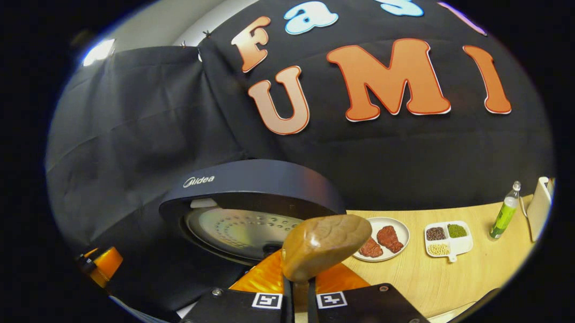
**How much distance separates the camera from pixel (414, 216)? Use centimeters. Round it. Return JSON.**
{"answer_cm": 47}

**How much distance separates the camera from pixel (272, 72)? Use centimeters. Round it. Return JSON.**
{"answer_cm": 61}

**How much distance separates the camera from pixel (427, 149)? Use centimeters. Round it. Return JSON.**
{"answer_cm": 43}

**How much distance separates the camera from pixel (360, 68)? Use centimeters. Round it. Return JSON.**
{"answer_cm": 44}

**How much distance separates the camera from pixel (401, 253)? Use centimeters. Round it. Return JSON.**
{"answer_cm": 34}

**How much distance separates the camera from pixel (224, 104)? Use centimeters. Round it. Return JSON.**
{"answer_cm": 86}

